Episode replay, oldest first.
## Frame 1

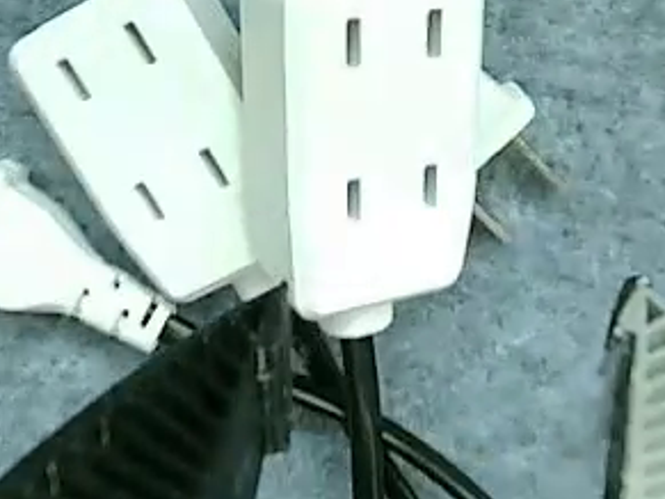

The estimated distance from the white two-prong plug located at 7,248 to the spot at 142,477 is 8.5 centimeters.
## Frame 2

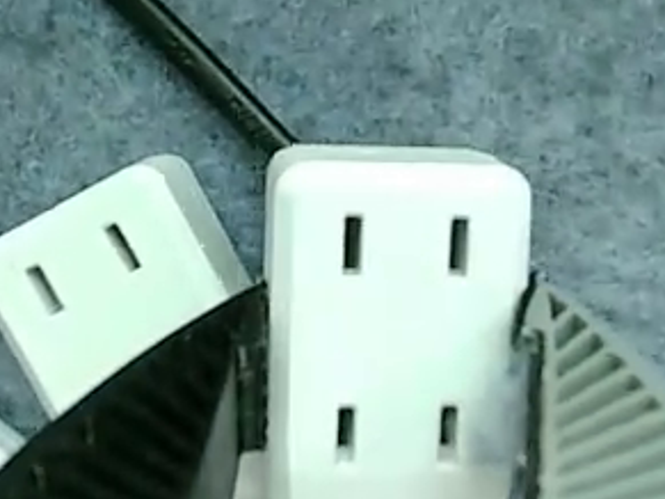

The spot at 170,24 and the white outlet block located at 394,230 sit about 4.9 centimeters from each other.
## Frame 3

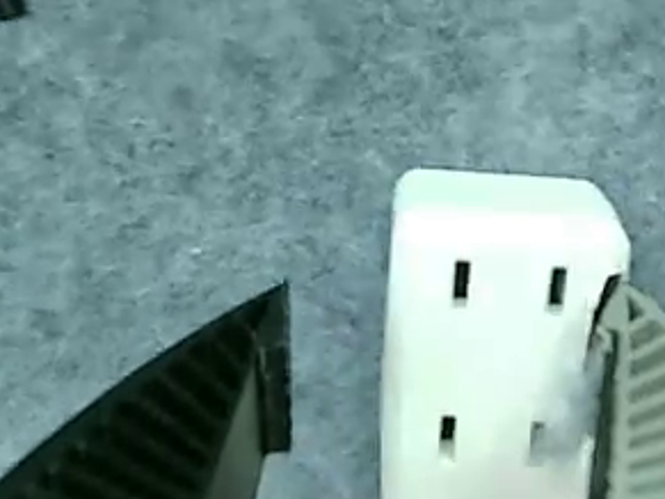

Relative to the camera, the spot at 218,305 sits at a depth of 15.4 centimeters.
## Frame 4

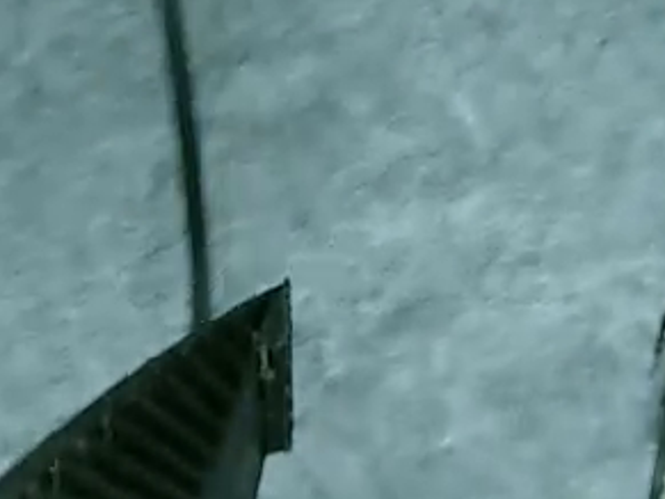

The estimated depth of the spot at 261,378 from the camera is 12.0 centimeters.
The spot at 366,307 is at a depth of 19.2 centimeters.
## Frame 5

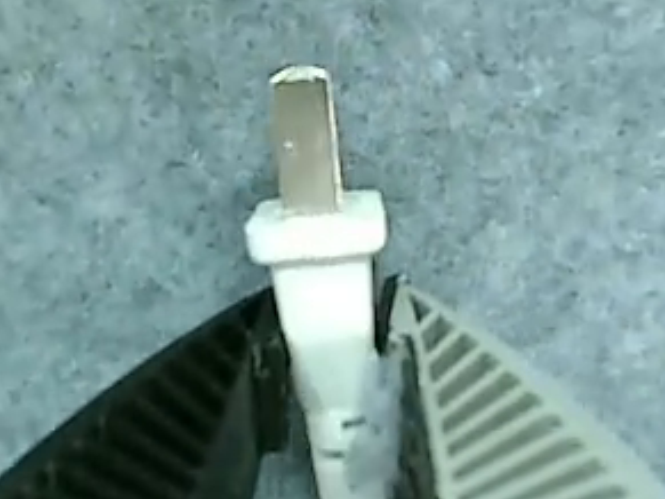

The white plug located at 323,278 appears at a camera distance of 11.4 centimeters.
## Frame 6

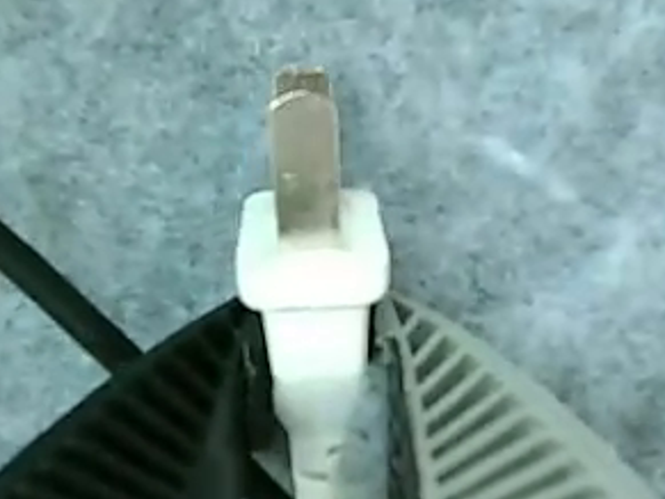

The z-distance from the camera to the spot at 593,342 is 10.4 centimeters.
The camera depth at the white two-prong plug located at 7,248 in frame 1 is 17.3 centimeters.
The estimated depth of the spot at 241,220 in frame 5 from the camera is 12.3 centimeters.
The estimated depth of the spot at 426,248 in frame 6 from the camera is 10.1 centimeters.
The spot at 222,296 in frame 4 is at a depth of 19.2 centimeters.
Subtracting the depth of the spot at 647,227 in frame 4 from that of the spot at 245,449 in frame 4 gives -7.5 centimeters.
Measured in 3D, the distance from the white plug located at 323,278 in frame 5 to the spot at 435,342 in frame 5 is 1.4 centimeters.
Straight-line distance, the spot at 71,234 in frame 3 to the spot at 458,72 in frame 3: 6.0 centimeters.
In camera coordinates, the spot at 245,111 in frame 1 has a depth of 15.2 centimeters.
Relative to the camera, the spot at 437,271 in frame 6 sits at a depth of 10.2 centimeters.
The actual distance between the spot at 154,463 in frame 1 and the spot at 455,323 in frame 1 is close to 8.8 centimeters.
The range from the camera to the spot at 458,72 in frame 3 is 13.9 centimeters.
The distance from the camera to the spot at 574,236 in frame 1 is 17.4 centimeters.
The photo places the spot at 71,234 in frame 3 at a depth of 15.0 centimeters.
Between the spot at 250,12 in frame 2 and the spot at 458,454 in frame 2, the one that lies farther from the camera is the spot at 250,12 in frame 2.
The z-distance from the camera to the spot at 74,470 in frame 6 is 9.5 centimeters.
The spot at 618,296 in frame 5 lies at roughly 12.4 centimeters from the camera.
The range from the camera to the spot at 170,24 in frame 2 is 14.3 centimeters.
